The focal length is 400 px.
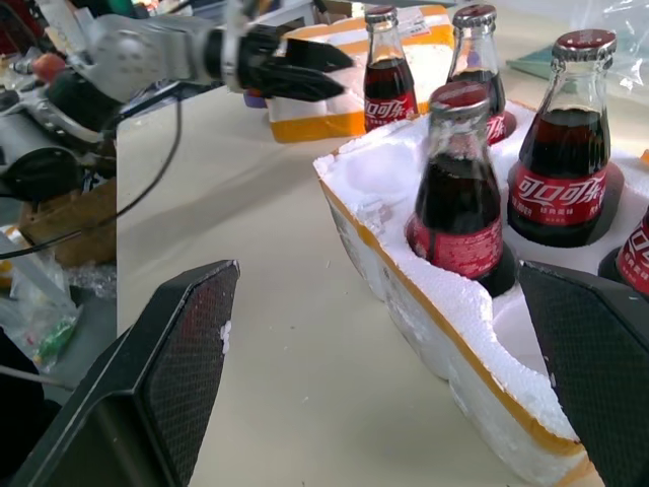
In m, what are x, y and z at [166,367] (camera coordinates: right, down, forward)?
(-0.024, 0.019, 0.062)

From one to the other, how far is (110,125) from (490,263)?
0.38 meters

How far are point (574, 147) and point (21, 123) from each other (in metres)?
0.44

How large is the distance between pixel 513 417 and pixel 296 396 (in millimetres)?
157

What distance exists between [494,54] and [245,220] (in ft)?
0.93

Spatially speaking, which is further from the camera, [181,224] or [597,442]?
[181,224]

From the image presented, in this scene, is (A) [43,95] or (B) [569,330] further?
(A) [43,95]

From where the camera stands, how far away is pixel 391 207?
260mm

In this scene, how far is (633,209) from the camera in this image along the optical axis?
0.22 m

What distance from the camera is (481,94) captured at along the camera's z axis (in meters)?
0.18

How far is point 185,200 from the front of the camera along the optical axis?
50.0cm

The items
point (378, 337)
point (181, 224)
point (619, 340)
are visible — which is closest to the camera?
point (619, 340)

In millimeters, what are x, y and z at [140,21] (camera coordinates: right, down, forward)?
(-163, -200, 358)

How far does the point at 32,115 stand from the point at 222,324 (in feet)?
1.31

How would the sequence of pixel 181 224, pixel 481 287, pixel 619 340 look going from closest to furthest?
pixel 619 340 < pixel 481 287 < pixel 181 224

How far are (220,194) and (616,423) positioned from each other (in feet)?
1.54

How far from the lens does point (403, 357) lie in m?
0.28

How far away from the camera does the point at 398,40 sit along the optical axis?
0.34m

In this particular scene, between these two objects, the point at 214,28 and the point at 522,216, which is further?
the point at 214,28

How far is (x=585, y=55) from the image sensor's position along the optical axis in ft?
0.62

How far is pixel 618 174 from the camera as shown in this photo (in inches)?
9.17

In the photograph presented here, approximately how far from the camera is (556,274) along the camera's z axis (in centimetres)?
8.5

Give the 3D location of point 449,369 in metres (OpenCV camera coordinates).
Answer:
(0.073, 0.072, 0.225)
